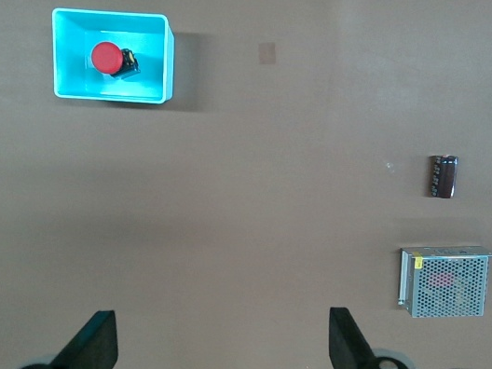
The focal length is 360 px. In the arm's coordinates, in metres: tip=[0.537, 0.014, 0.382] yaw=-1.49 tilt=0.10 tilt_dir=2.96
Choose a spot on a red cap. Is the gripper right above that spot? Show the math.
Red cap: pixel (107, 56)
Spot straight below the gripper: (247, 174)
Error right in the picture ≈ -0.169 m
Error up in the picture ≈ 0.165 m
Picture right, in the arm's axes = (cos(yaw), sin(yaw)) = (cos(-1.49), sin(-1.49)) = (0.081, -0.997)
Picture up, in the arm's axes = (-sin(yaw), cos(yaw)) = (0.997, 0.081)
Move = error right × picture right + error up × picture up = -0.169 × (0.081, -0.997) + 0.165 × (0.997, 0.081) = (0.151, 0.182) m
Goal = tip + move = (0.537, 0.014) + (0.151, 0.182) = (0.688, 0.196) m
Length of the move = √(0.151² + 0.182²) = 0.236 m
Lined up (within 0.02 m)? 0.236 ≥ 0.02, so no
